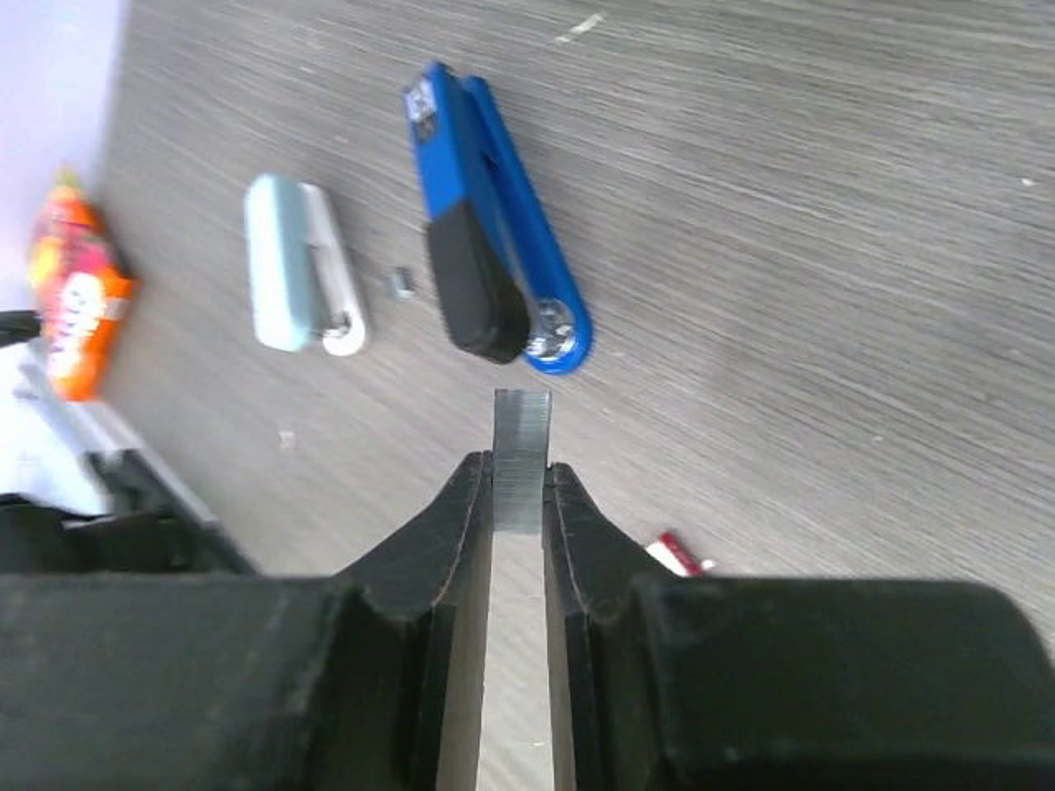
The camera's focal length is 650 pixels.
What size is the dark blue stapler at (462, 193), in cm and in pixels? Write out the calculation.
Physical size ≈ 14.3 cm
Edge pixels: (414, 80), (537, 368)
Size in pixels = √((537 − 414)² + (368 − 80)²) = 313 px
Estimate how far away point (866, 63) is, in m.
0.23
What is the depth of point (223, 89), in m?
0.43
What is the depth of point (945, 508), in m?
0.22
